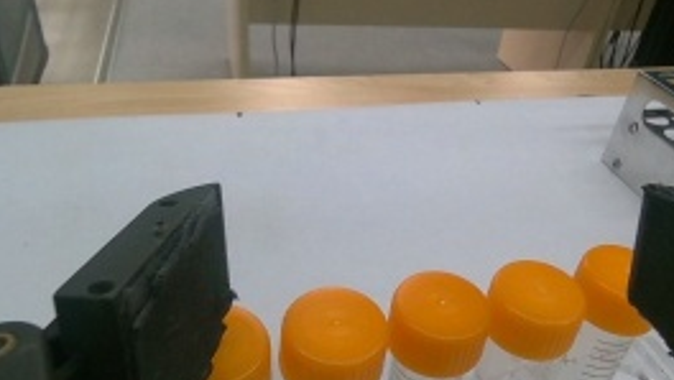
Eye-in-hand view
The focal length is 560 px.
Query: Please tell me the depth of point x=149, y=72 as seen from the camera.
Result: Roughly 81.4 inches from the viewpoint.
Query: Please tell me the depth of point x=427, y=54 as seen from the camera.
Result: Roughly 95.5 inches from the viewpoint.
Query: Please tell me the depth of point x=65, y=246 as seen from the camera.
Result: Roughly 11.5 inches from the viewpoint.
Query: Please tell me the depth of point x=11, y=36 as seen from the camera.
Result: Roughly 58.7 inches from the viewpoint.
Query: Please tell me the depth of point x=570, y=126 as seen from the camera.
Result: Roughly 17.7 inches from the viewpoint.
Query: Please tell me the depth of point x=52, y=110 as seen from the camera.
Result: Roughly 17.4 inches from the viewpoint.
